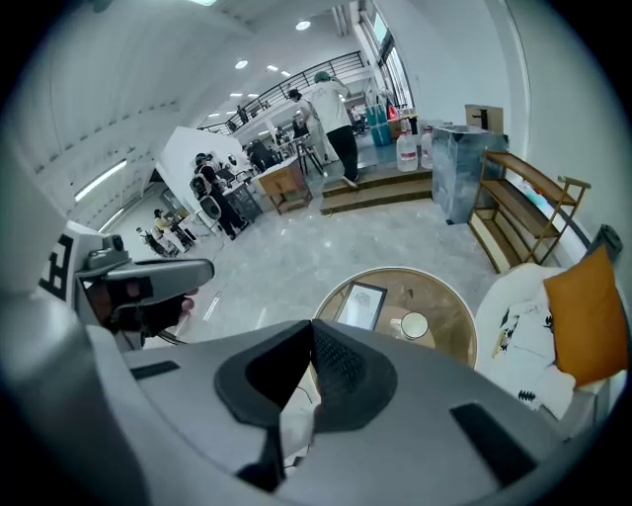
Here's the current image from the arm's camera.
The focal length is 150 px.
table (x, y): (448, 306)
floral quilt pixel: not in view
